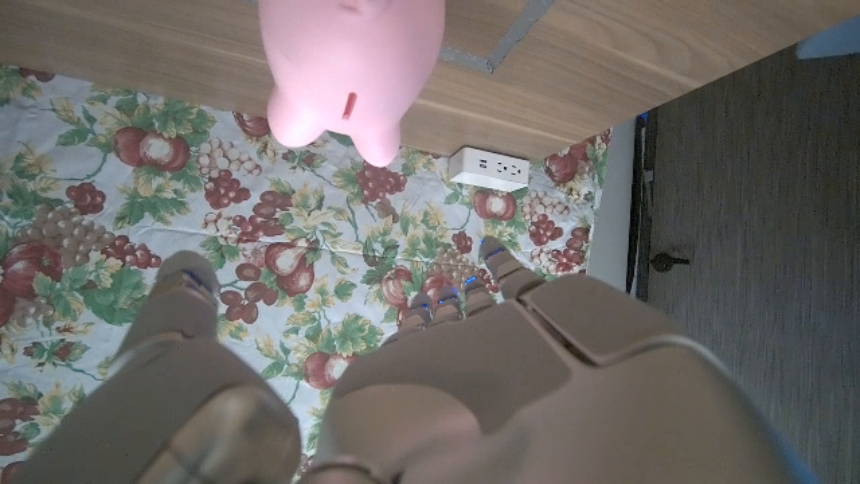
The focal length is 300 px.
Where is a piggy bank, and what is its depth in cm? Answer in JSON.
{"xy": [352, 61], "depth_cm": 16.7}
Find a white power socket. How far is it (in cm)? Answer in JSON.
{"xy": [504, 167], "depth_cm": 55.5}
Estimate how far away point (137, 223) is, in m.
0.451
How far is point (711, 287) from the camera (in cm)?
125.3
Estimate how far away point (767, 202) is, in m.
1.112
